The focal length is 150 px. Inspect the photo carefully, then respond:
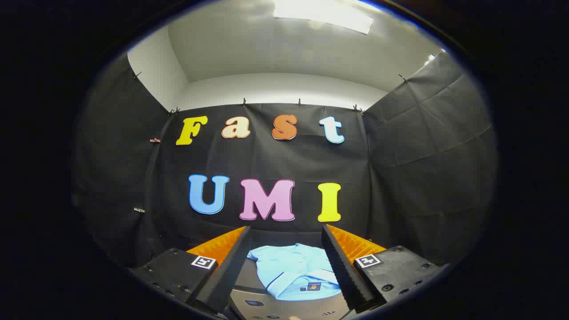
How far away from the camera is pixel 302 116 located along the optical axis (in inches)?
44.52

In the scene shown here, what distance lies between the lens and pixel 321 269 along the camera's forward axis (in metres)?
0.277

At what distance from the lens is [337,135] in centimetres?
106.0

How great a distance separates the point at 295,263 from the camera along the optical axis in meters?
0.313

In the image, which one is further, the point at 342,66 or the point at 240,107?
the point at 342,66

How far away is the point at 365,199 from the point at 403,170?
36.9 centimetres

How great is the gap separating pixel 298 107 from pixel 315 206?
92.1cm

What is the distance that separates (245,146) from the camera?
1014mm

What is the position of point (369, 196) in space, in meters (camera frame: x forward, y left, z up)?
(0.908, -0.582, -0.252)

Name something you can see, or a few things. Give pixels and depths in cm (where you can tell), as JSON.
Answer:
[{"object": "washing machine", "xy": [249, 302]}, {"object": "ceiling light", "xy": [325, 16]}, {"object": "light blue shirt", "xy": [295, 272], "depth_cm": 27.2}]

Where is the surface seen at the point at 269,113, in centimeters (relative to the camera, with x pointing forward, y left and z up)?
(114.2, 15.7, 50.5)

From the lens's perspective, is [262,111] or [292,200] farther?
[262,111]

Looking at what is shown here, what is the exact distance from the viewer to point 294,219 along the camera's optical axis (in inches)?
33.82

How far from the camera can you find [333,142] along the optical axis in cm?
103.9

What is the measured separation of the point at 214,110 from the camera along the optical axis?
1135 millimetres

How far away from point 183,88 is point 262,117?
81.68 inches

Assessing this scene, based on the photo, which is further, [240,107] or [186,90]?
[186,90]

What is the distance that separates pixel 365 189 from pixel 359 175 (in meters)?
0.118
